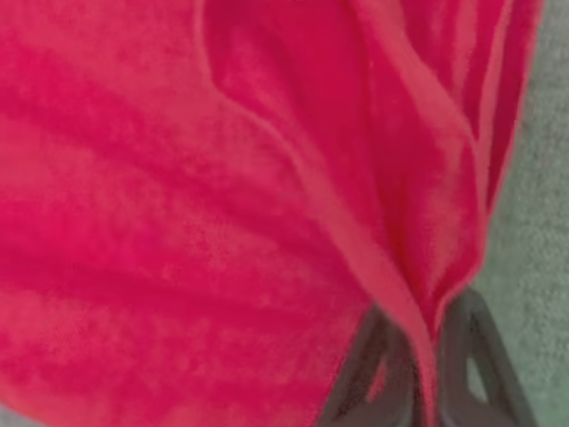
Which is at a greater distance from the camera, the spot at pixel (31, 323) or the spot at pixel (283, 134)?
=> The spot at pixel (31, 323) is farther.
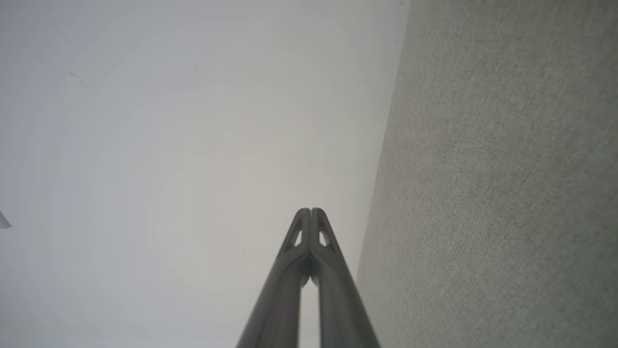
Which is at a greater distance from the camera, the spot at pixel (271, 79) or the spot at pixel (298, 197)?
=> The spot at pixel (298, 197) is farther.
